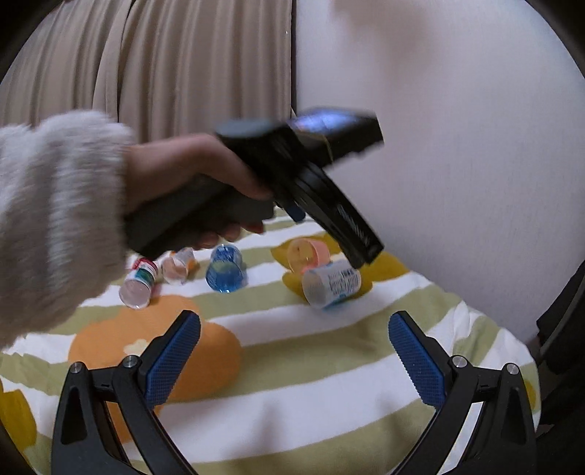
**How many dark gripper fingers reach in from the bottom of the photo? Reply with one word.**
Two

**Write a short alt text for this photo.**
A hand holding a dark device above a striped tablecloth with small colourful objects on it.

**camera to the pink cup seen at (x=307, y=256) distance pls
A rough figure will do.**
48 cm

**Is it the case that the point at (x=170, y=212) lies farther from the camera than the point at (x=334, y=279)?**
no

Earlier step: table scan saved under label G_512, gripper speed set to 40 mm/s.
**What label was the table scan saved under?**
The table scan was saved under the label G_512.

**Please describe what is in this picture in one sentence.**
An arm in a fluffy pale sleeve holds a dark device over a table with a striped cloth and several small cup-like objects, with curtains and a plain wall behind.

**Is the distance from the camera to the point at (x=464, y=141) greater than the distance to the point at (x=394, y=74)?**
no

